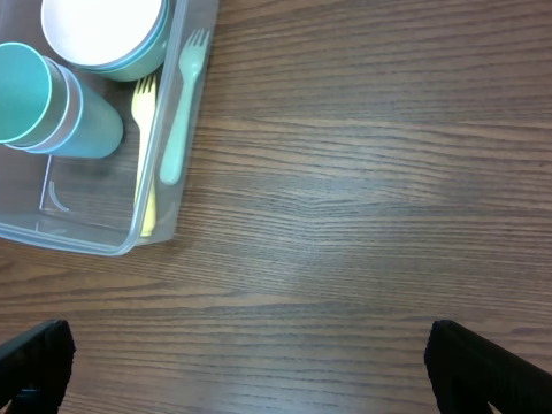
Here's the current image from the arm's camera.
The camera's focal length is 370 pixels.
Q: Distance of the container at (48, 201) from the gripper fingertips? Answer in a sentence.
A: Measured from the fingertips, the container at (48, 201) is 36.9 cm away.
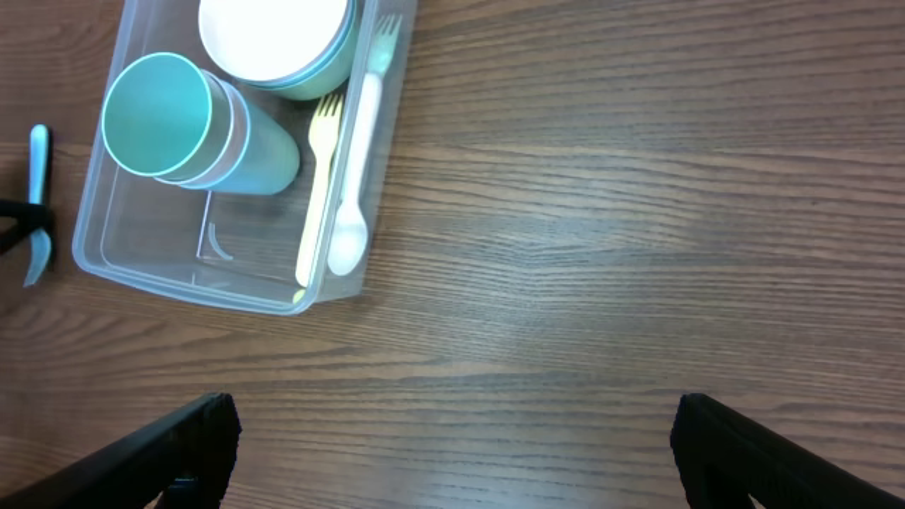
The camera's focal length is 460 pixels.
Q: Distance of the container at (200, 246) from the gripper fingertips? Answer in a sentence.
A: Measured from the fingertips, the container at (200, 246) is 37.2 cm away.
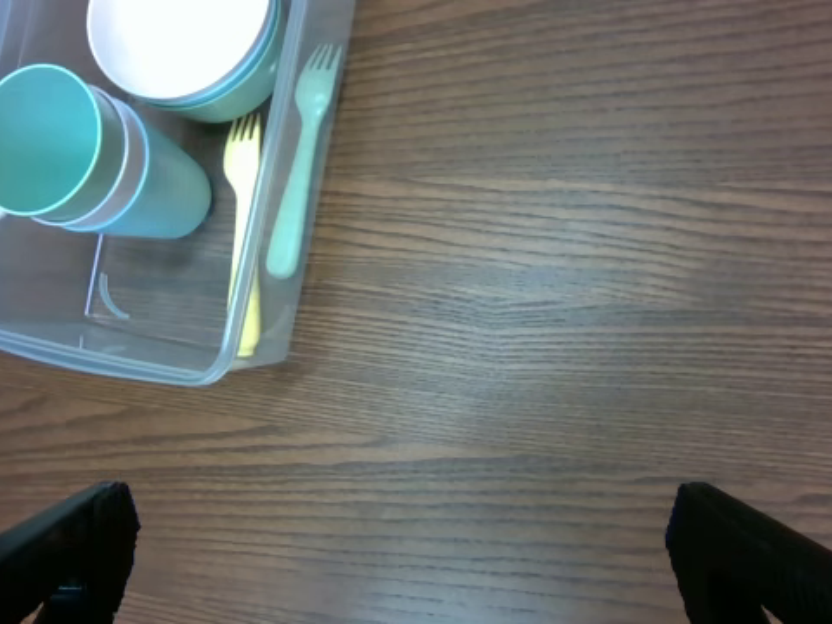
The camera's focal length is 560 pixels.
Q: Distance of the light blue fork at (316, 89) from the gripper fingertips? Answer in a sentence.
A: Measured from the fingertips, the light blue fork at (316, 89) is 27.5 cm away.
